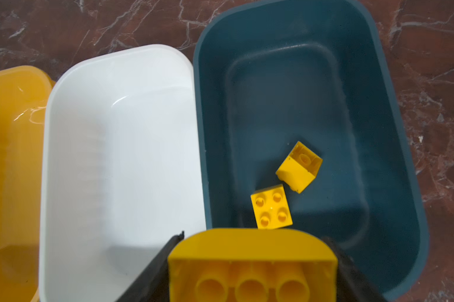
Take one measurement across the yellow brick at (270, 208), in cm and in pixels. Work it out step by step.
Real span ≈ 3.1 cm
Opposite edges: (254, 212), (287, 204)
Apparent span = √((287 - 254)² + (212 - 204)²) = 34 px
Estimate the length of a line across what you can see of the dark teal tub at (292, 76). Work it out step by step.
Real span ≈ 16.4 cm
Opposite edges: (202, 177), (404, 132)
Apparent span = √((404 - 202)² + (177 - 132)²) = 207 px
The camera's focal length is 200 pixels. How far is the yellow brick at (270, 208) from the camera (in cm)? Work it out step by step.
Distance = focal length × real span / apparent span = 200 × 3.1 / 34 = 18.2 cm
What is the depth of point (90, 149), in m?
0.237
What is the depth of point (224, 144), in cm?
21.8
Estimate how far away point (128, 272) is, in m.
0.229
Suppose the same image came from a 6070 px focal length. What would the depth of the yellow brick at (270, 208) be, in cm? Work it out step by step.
Distance = focal length × real span / apparent span = 6070 × 3.1 / 34 = 553.4 cm
